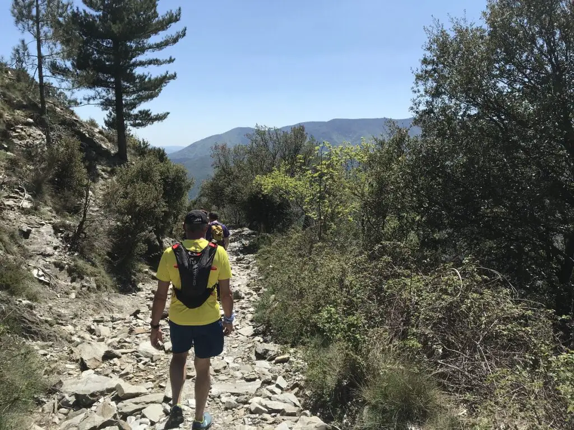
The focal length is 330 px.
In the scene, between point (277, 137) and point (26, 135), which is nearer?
point (26, 135)

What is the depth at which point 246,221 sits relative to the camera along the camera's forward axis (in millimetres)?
24906

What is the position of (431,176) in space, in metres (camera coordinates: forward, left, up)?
(9.09, -3.96, 1.05)

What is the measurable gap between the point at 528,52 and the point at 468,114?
1.82m

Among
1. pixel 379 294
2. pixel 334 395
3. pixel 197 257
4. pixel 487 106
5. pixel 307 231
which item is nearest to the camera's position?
pixel 197 257

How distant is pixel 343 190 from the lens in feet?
37.5

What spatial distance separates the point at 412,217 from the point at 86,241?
356 inches

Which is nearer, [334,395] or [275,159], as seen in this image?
[334,395]

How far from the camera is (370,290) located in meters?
5.71

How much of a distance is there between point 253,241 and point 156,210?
7.70 m

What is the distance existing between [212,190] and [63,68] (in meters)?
18.9

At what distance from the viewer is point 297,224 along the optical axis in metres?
18.3

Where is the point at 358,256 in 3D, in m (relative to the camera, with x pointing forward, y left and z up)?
(7.59, -1.64, -0.94)

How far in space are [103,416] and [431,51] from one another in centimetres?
1142

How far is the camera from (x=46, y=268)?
7.50 m

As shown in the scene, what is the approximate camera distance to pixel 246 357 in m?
5.90

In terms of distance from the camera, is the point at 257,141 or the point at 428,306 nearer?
the point at 428,306

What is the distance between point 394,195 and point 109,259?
27.4 ft

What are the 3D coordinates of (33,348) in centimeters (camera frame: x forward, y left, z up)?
(488, 374, -197)

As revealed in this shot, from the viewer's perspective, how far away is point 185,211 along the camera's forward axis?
17391 mm

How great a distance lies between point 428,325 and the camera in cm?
443

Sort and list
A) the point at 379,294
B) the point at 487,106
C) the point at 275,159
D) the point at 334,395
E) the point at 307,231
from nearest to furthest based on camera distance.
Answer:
the point at 334,395
the point at 379,294
the point at 487,106
the point at 307,231
the point at 275,159

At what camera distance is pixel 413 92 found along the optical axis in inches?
404
